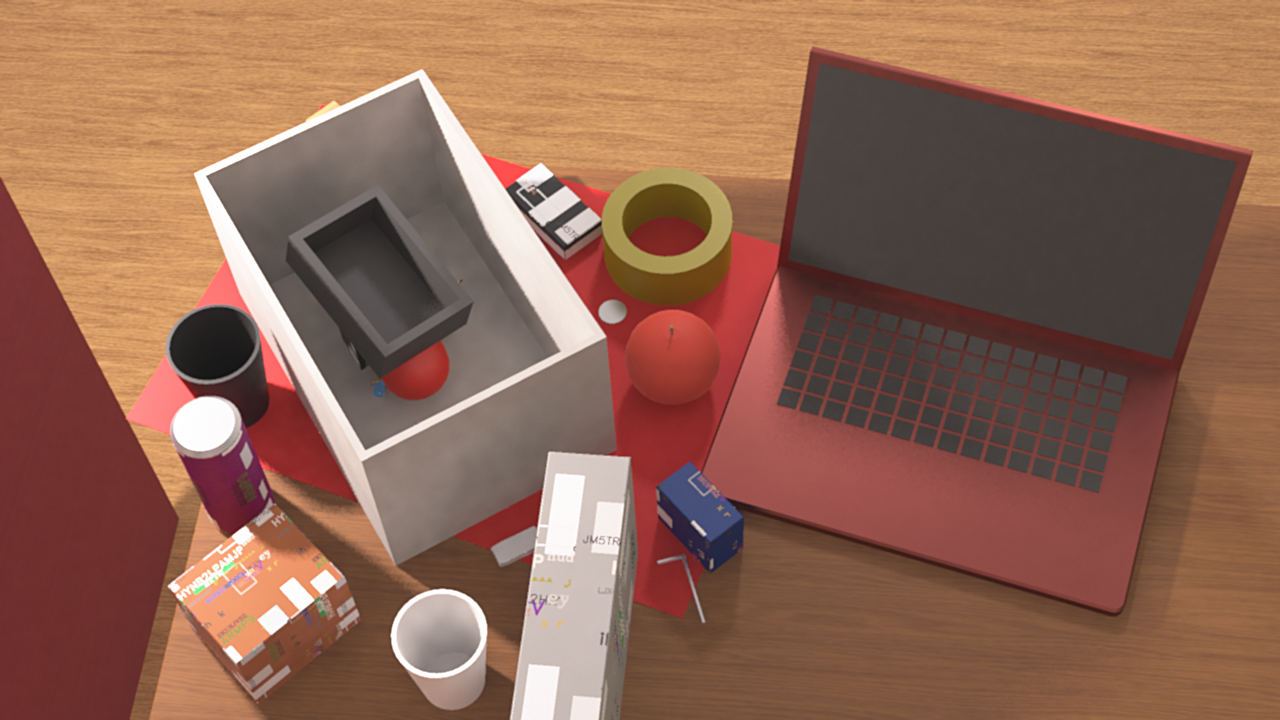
Q1. How long would a straight line from the tray @ [378, 280] to the cup @ [443, 646] be?
A) 46 centimeters
B) 69 centimeters
C) 20 centimeters
D) 30 centimeters
A1. D) 30 centimeters

Q2. Camera distance of the cup @ [443, 646]?
A) 145 centimeters
B) 209 centimeters
C) 101 centimeters
A2. A) 145 centimeters

Q3. Give me the range from the camera to the plug @ [515, 547].
A) 150 centimeters
B) 314 centimeters
A3. A) 150 centimeters

Q4. depth of the laptop @ [975, 328]
A) 159 centimeters
B) 32 centimeters
C) 94 centimeters
D) 55 centimeters
A4. A) 159 centimeters

Q5. Give me the depth of the tray @ [378, 280].
A) 317 centimeters
B) 1328 centimeters
C) 649 centimeters
D) 155 centimeters
A5. D) 155 centimeters

Q6. how much behind the spot at [880, 279] is the spot at [1252, 173]
A) 105 centimeters
B) 49 centimeters
C) 23 centimeters
D) 11 centimeters
A6. A) 105 centimeters

Q7. At what distance from the camera does the spot at [791, 690] appear?
A) 357 centimeters
B) 144 centimeters
C) 227 centimeters
A7. B) 144 centimeters

Q8. delta depth the spot at [1251, 41] vs the spot at [881, 127]?
A) 126 centimeters
B) 250 centimeters
A8. A) 126 centimeters

